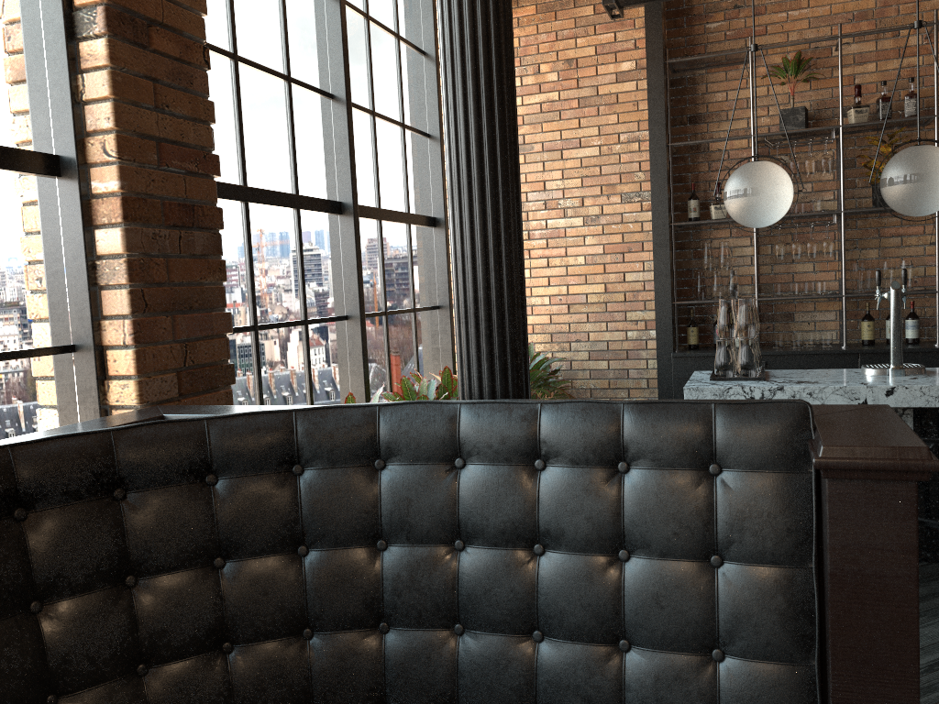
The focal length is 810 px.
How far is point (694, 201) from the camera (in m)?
5.978
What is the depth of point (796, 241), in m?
5.650
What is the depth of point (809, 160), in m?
5.725
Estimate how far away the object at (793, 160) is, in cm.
580.5
